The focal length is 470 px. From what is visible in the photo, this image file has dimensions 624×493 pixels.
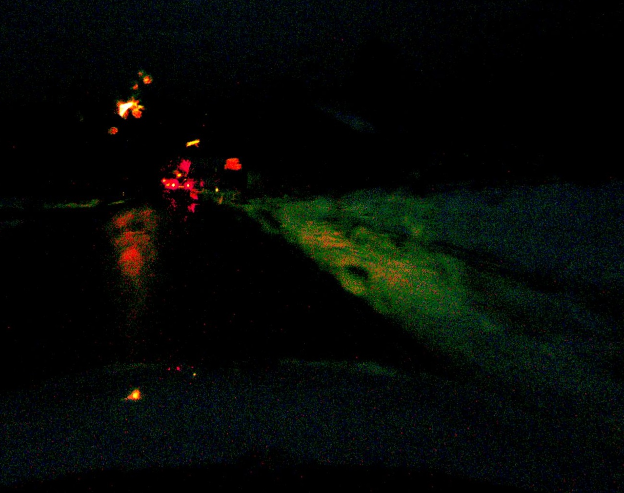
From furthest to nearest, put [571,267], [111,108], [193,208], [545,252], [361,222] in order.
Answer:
1. [111,108]
2. [193,208]
3. [361,222]
4. [545,252]
5. [571,267]

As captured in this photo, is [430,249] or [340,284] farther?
[430,249]

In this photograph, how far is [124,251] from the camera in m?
9.61

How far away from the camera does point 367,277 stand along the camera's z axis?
7.20 m

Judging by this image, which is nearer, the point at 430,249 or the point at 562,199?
the point at 430,249

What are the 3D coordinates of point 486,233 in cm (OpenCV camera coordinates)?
(360, -33, 1088)

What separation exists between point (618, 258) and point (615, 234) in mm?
2607

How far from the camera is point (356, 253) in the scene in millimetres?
9001

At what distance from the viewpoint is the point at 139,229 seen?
43.8 feet

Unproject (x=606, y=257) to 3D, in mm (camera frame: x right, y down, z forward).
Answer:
(4143, 96, 7712)

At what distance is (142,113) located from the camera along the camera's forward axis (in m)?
49.0

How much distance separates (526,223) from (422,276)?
6212 mm

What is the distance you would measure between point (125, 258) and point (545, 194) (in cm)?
1526

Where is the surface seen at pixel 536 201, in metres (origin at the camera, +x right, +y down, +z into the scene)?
(7.08, -1.53, 16.65)

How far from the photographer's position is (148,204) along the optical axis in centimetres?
2667

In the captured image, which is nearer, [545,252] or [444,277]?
[444,277]

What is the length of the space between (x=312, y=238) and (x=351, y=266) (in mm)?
3370

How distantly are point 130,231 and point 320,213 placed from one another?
7.58 metres

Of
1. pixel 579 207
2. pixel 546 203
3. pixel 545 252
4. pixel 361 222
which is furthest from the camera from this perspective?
pixel 546 203

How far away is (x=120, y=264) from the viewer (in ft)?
26.6

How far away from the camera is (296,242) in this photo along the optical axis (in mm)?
11023

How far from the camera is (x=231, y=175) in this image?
30.4 m

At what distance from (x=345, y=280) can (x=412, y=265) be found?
3.62 ft
